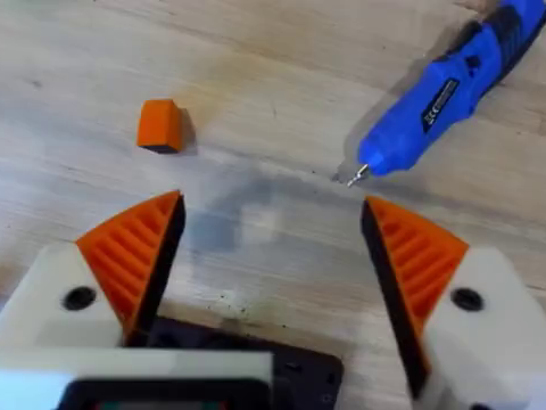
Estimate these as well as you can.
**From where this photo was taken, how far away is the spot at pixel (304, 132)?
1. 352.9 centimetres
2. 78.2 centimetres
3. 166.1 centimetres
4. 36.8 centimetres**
4.

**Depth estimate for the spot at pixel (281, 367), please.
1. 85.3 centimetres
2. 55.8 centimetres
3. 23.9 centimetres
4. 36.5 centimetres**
4.

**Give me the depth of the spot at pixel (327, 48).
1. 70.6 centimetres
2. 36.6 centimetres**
2.

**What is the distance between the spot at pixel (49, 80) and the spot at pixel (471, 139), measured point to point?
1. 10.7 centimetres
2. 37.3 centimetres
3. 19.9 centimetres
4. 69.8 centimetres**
2.

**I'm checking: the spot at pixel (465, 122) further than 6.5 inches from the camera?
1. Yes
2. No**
1.

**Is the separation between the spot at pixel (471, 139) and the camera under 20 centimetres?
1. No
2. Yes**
1.

